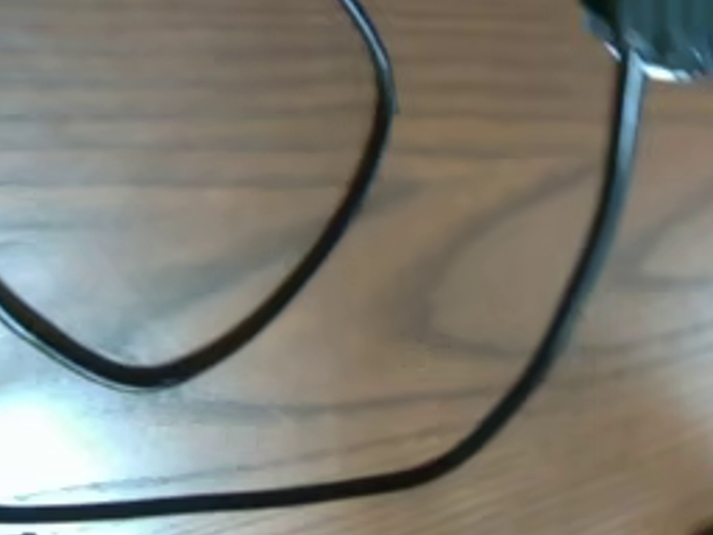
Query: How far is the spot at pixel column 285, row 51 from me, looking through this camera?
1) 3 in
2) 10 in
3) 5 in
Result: 2
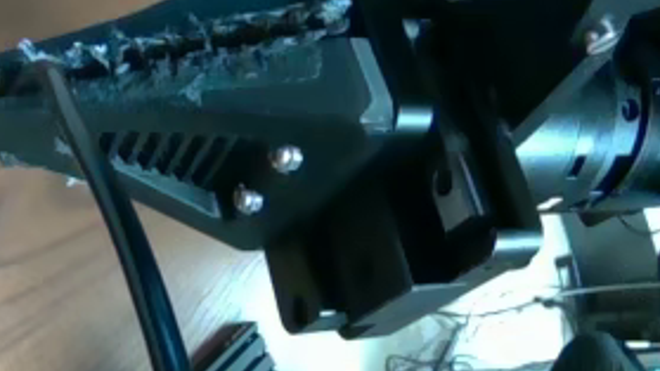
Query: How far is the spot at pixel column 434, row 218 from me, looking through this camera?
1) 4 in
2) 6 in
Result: 2
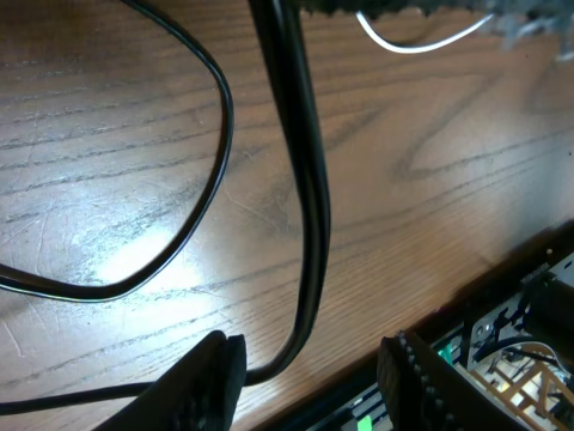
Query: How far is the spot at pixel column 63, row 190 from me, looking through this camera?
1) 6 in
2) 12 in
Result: 1
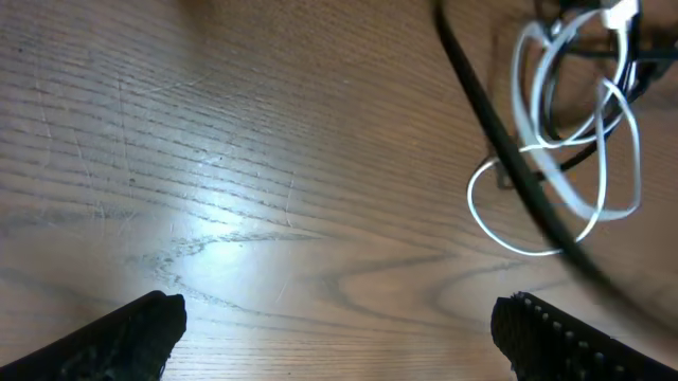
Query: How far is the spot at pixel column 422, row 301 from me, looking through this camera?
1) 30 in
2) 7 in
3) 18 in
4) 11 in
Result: 4
